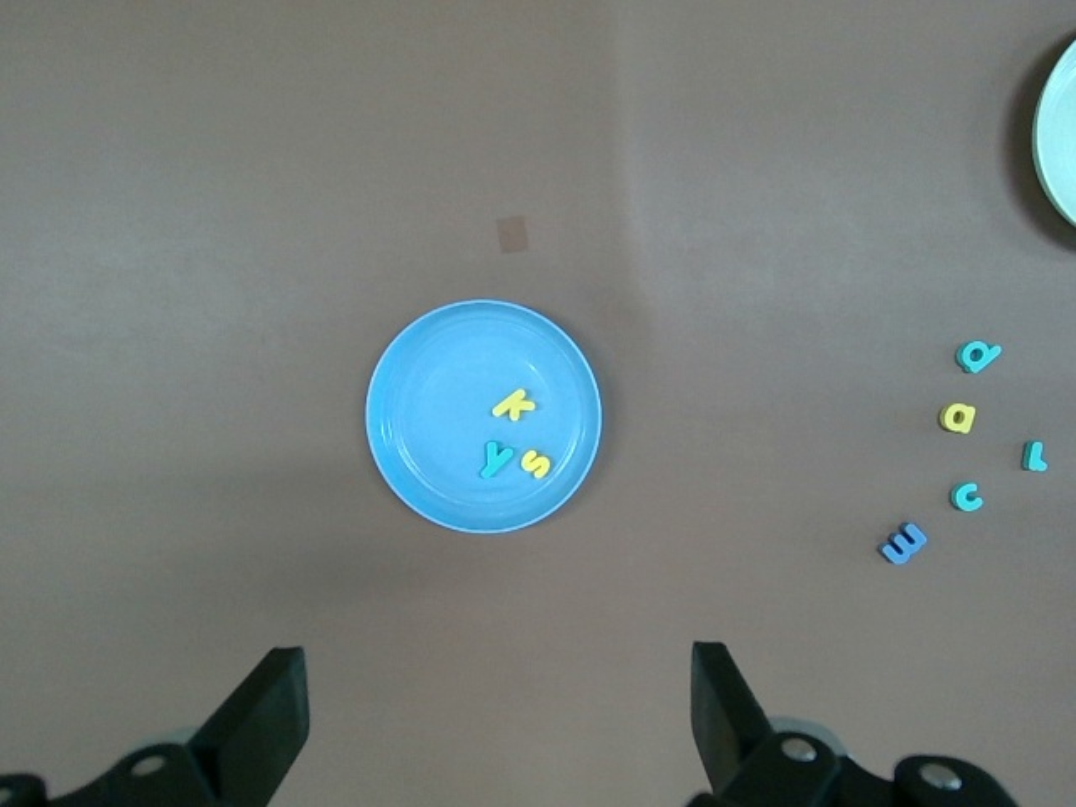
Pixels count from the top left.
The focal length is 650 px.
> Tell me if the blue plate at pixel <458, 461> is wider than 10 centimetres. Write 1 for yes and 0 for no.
1
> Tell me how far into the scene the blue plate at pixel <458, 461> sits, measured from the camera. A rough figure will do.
22 inches.
